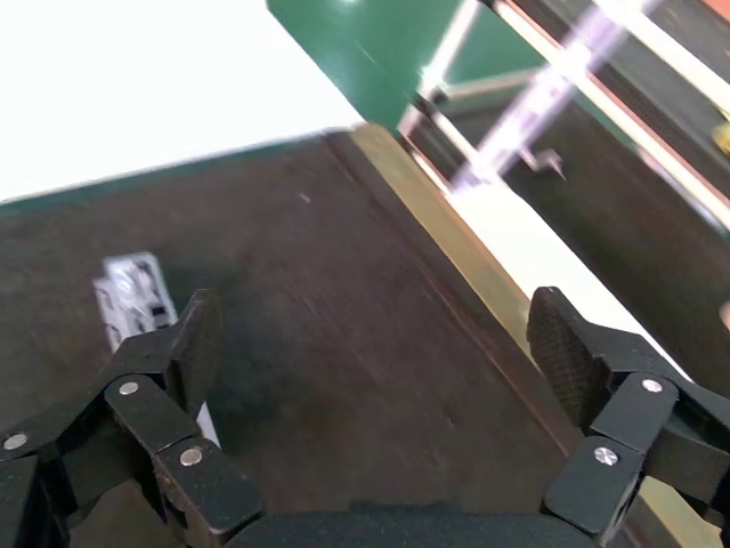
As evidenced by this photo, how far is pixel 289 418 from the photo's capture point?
0.287 meters

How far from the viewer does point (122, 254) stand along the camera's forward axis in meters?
0.296

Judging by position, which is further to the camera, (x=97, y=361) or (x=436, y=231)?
(x=436, y=231)

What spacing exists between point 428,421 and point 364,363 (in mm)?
56

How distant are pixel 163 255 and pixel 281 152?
12.6 cm

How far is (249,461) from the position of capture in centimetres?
26.8

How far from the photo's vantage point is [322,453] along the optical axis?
286 millimetres

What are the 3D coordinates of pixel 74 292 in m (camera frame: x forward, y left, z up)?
(0.274, 0.165, -0.011)

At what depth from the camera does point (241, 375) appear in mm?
289

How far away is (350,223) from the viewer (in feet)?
1.227

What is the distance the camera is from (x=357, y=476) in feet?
0.944

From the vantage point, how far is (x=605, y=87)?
0.883 metres

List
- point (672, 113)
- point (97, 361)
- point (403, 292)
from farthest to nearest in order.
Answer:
point (672, 113) > point (403, 292) > point (97, 361)

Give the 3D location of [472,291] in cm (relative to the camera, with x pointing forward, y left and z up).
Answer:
(38.4, -8.2, -1.4)

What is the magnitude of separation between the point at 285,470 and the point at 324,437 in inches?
1.16

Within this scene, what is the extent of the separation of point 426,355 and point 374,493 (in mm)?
99

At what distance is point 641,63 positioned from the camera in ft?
2.970

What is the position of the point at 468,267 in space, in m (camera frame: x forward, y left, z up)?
(0.394, -0.081, 0.005)

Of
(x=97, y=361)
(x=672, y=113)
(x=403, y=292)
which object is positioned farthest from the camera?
(x=672, y=113)

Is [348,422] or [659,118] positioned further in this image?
[659,118]

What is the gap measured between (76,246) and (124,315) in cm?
5.5

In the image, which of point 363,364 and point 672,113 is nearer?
point 363,364

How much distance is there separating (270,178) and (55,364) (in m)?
0.188
